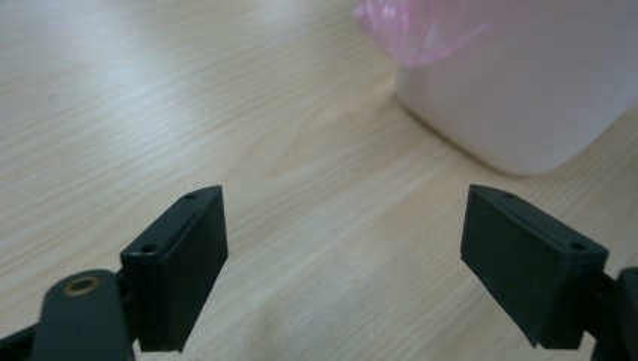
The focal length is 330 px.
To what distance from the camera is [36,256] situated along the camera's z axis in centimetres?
14.8

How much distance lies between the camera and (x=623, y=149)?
17.9cm

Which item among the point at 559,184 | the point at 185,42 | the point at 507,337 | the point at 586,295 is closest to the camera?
the point at 586,295

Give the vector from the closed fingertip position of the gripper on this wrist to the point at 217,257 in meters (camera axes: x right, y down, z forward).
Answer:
(-0.036, 0.012, -0.029)

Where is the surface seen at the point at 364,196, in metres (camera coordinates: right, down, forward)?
(0.023, 0.008, 0.164)

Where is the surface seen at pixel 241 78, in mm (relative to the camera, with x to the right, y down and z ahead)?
(-54, -71, 226)

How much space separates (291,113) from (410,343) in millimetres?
140

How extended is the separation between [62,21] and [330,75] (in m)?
0.25

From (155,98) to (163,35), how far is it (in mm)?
85

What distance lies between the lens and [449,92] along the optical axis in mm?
170

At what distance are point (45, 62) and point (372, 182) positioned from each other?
26.1cm

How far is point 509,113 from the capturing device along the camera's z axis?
15.2cm

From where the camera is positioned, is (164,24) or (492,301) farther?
(164,24)

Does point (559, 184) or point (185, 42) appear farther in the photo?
point (185, 42)

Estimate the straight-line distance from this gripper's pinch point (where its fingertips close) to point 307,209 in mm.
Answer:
49

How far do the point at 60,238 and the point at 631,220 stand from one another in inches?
10.59

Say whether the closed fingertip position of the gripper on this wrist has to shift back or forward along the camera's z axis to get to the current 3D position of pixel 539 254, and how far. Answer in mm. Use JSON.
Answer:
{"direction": "back", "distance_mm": 47}

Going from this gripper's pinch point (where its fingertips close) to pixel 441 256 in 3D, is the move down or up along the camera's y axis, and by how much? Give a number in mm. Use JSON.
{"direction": "down", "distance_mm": 26}

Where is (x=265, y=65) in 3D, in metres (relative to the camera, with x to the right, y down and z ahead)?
(-0.039, -0.083, 0.235)

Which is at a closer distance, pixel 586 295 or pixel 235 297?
pixel 586 295

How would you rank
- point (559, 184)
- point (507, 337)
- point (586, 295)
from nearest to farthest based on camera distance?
1. point (586, 295)
2. point (507, 337)
3. point (559, 184)

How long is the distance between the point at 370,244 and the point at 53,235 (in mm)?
150

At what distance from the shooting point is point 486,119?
0.16 m

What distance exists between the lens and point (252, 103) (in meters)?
0.21

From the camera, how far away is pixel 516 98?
0.15 meters

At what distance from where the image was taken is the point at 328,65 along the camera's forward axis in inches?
9.20

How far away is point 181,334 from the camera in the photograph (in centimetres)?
6.6
